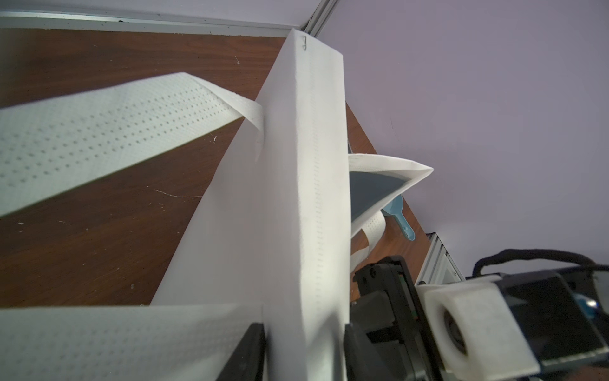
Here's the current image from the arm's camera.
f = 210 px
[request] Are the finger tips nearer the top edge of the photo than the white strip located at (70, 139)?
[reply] no
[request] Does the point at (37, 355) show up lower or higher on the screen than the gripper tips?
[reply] lower
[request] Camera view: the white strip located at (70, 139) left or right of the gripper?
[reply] left
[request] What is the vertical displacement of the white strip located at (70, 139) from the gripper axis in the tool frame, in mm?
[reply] 74 up
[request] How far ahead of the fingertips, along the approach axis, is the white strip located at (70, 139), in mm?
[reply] 12
